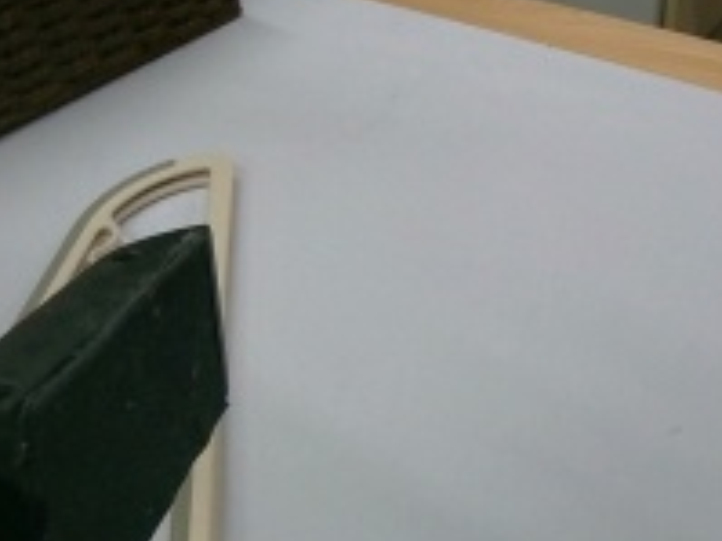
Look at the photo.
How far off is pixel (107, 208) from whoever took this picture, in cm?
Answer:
40.1
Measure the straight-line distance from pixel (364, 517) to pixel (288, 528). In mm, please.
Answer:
24
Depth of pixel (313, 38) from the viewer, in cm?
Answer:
52.6
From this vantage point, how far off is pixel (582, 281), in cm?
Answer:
32.0
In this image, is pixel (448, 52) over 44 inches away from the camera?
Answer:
Nope
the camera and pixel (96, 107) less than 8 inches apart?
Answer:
Nope
